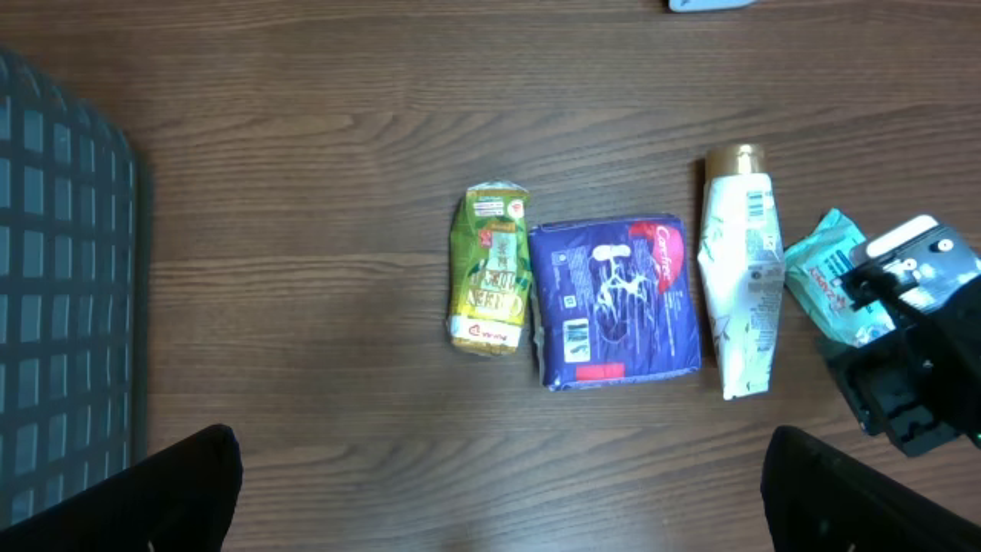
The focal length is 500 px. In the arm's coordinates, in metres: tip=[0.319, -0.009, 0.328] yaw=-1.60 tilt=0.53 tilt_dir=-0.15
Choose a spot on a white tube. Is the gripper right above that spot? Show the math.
White tube: at (741, 250)
Spot straight below the gripper: (465, 346)
Error right in the image ≈ 0.229 m
Error up in the image ≈ 0.080 m
Image right, in the arm's axes = (cos(yaw), sin(yaw)) = (cos(-1.60), sin(-1.60)) = (-0.029, -1.000)
Image up, in the arm's axes = (-sin(yaw), cos(yaw)) = (1.000, -0.029)
Move = error right × image right + error up × image up = 0.229 × (-0.029, -1.000) + 0.080 × (1.000, -0.029) = (0.073, -0.231) m
New position = tip + move = (0.319, -0.009) + (0.073, -0.231) = (0.392, -0.240) m
Distance to move = √(0.073² + (-0.231)²) = 0.242 m
Lined up (within 0.02 m)? 0.242 ≥ 0.02, so no
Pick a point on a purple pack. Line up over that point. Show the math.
Purple pack: at (615, 313)
Spot straight below the gripper: (465, 346)
Error right in the image ≈ 0.112 m
Error up in the image ≈ 0.026 m
Image right, in the arm's axes = (cos(yaw), sin(yaw)) = (cos(-1.60), sin(-1.60)) = (-0.029, -1.000)
Image up, in the arm's axes = (-sin(yaw), cos(yaw)) = (1.000, -0.029)
Move = error right × image right + error up × image up = 0.112 × (-0.029, -1.000) + 0.026 × (1.000, -0.029) = (0.023, -0.113) m
New position = tip + move = (0.319, -0.009) + (0.023, -0.113) = (0.342, -0.122) m
Distance to move = √(0.023² + (-0.113)²) = 0.115 m
Lined up to begin with (within 0.02 m)? 0.115 ≥ 0.02, so no
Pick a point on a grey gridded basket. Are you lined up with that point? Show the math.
Grey gridded basket: at (72, 183)
Spot straight below the gripper: (465, 346)
Error right in the image ≈ -0.250 m
Error up in the image ≈ 0.106 m
Image right, in the arm's axes = (cos(yaw), sin(yaw)) = (cos(-1.60), sin(-1.60)) = (-0.029, -1.000)
Image up, in the arm's axes = (-sin(yaw), cos(yaw)) = (1.000, -0.029)
Move = error right × image right + error up × image up = -0.250 × (-0.029, -1.000) + 0.106 × (1.000, -0.029) = (0.113, 0.247) m
New position = tip + move = (0.319, -0.009) + (0.113, 0.247) = (0.432, 0.238) m
Distance to move = √(0.113² + 0.247²) = 0.272 m
Lined up (within 0.02 m)? 0.272 ≥ 0.02, so no
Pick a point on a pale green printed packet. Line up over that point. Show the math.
Pale green printed packet: at (819, 261)
Spot straight below the gripper: (465, 346)
Error right in the image ≈ 0.302 m
Error up in the image ≈ 0.072 m
Image right, in the arm's axes = (cos(yaw), sin(yaw)) = (cos(-1.60), sin(-1.60)) = (-0.029, -1.000)
Image up, in the arm's axes = (-sin(yaw), cos(yaw)) = (1.000, -0.029)
Move = error right × image right + error up × image up = 0.302 × (-0.029, -1.000) + 0.072 × (1.000, -0.029) = (0.063, -0.304) m
New position = tip + move = (0.319, -0.009) + (0.063, -0.304) = (0.382, -0.313) m
Distance to move = √(0.063² + (-0.304)²) = 0.310 m
Lined up to begin with (within 0.02 m)? 0.310 ≥ 0.02, so no
